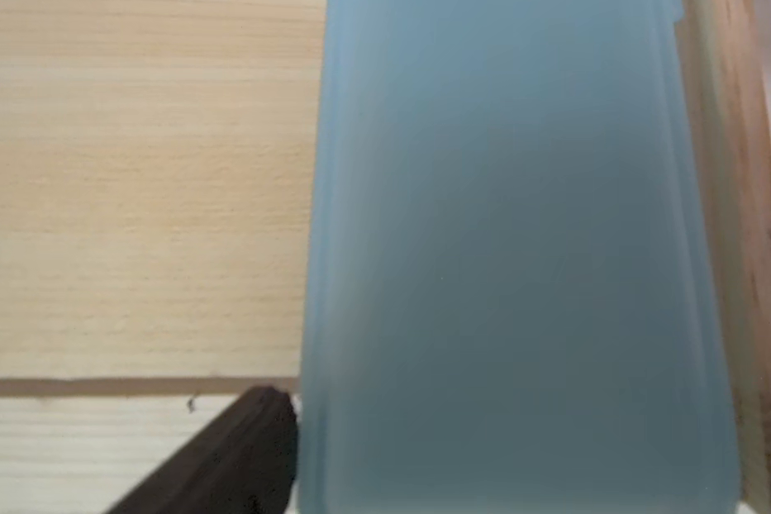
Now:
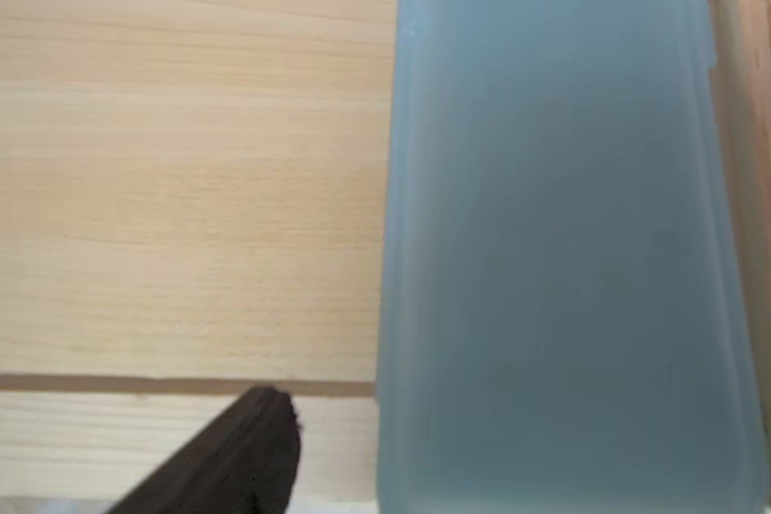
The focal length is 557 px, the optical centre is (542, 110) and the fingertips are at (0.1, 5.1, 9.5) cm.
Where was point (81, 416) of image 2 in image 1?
out of view
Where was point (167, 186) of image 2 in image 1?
[79, 167]
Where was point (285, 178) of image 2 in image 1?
[212, 155]
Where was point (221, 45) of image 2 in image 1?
[143, 11]
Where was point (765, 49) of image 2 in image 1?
[737, 0]
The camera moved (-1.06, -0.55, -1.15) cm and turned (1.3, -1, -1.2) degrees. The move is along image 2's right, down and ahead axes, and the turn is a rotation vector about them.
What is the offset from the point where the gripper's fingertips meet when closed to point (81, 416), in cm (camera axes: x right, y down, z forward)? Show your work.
Same point in image 1: out of view, so can't triangulate
Depth by eye ≈ 12.6 cm
Right of the camera ≈ -10.5 cm
Down from the camera ≈ 6.5 cm
From the fingertips = (right, down, depth) − fingertips = (-10.5, 6.5, 12.6) − (0.1, 5.1, 9.5) = (-10.6, 1.4, 3.1) cm
Between the fingers? no
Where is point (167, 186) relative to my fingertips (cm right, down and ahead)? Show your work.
Same point in image 1: (79, 167)
Lens distortion: small
Corrected for the turn = (79, 167) rotated by (-1.3, 1, 1.2) degrees = (93, 169)
Shift in x = 93 − 167 = -74 px
Pixels from centre = 93 − 542 = -449 px
Depth = (focal length × move right − pixels from centre × move ahead) / shift = (557 × (-1.06) − (-449) × (-1.15)) / (-74) = (-590.42 − 516.35) / (-74) = -1106.77 / (-74) = 15.0 cm
Right of the camera ≈ -10.2 cm
Down from the camera ≈ 1.9 cm
From the fingertips = (right, down, depth) − fingertips = (-10.2, 1.9, 15.0) − (0.1, 5.1, 9.5) = (-10.3, -3.2, 5.5) cm
Between the fingers? no
